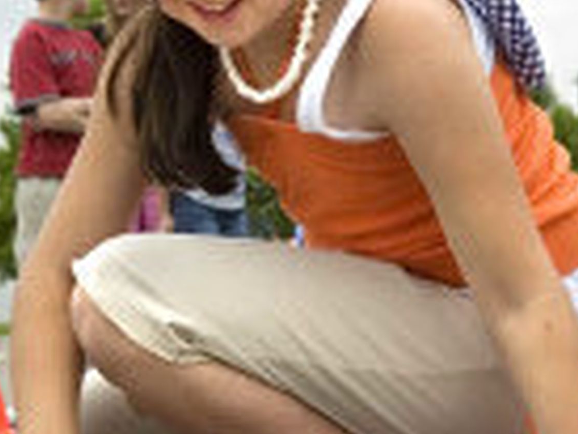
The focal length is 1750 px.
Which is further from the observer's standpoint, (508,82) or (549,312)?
(508,82)

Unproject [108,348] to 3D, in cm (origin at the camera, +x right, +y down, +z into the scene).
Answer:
(-27, 20, 265)

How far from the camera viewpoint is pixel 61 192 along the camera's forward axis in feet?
9.45

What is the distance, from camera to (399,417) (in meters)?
2.72

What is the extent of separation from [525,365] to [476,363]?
0.34m

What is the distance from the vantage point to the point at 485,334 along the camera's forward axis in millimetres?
2794

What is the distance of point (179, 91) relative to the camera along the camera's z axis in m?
2.77

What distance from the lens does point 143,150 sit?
9.32 ft

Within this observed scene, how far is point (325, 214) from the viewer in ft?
9.56

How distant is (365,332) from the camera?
2.70 meters

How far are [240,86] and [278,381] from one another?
1.48 ft

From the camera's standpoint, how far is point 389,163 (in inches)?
108

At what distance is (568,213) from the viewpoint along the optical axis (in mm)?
2952

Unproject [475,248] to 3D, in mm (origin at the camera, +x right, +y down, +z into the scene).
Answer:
(265, 45, 2490)

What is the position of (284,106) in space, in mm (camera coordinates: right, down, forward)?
(-7, -174, 2745)

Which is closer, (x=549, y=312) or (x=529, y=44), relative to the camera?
(x=549, y=312)

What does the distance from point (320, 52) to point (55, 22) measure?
4498 mm

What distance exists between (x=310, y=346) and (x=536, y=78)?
66cm

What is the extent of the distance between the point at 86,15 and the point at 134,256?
238 inches

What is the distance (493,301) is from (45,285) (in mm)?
753
